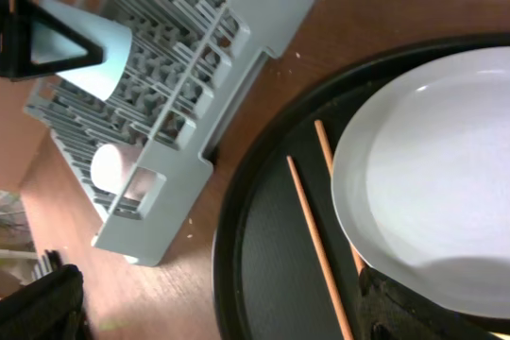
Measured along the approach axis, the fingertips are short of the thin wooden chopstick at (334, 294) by 120 millimeters.
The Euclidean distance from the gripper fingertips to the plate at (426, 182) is 221 millimeters.
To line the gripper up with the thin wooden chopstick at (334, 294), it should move 99 millimeters to the right and 132 millimeters down.
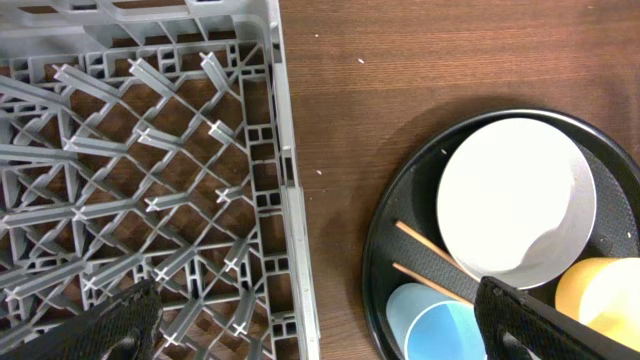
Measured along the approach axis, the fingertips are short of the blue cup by 156 millimeters.
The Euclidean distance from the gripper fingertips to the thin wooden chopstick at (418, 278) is 292 millimeters.
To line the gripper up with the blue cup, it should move 111 millimeters to the right and 193 millimeters down.
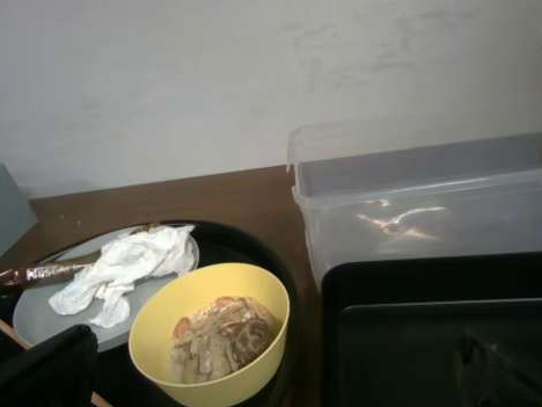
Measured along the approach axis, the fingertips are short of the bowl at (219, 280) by 202 millimeters.
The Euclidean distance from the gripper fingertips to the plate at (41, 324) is 352 millimeters.
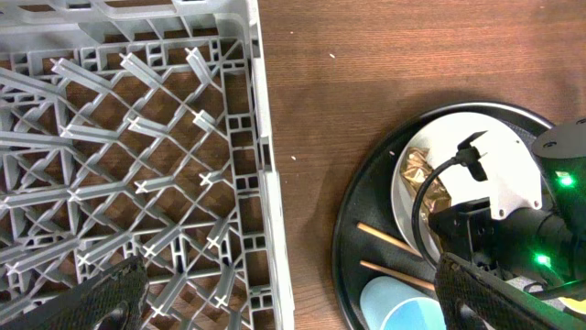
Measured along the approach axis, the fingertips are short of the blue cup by 118 millimeters.
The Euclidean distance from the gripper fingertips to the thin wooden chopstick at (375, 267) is 293 millimeters.
